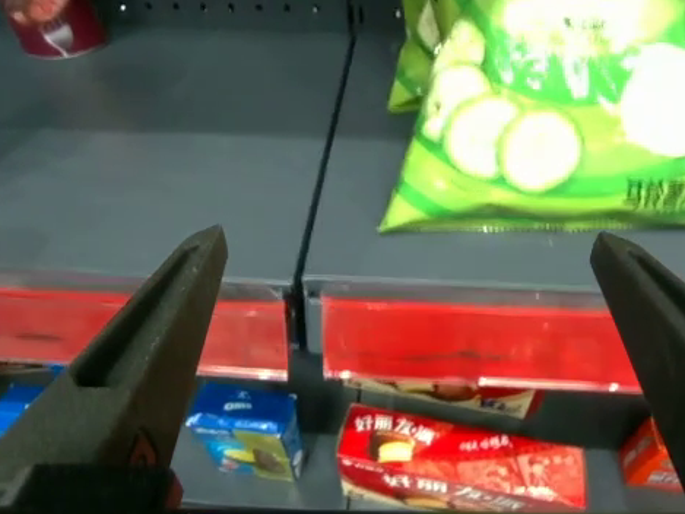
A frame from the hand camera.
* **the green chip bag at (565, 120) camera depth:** 195 mm
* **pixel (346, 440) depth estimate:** 459 mm
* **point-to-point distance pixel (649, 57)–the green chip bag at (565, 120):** 42 mm
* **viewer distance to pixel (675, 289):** 91 mm
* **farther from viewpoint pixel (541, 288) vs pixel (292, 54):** Pixel (292, 54)
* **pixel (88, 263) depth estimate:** 236 mm
